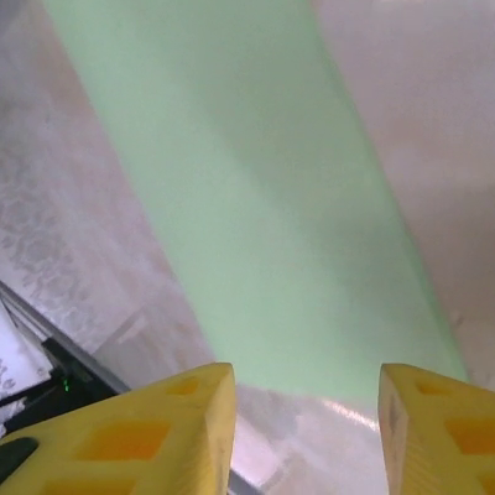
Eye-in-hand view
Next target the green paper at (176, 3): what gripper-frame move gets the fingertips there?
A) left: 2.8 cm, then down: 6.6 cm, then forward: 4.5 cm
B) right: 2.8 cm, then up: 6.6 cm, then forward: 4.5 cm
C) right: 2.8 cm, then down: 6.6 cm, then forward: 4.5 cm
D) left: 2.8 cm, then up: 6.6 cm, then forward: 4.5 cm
D)
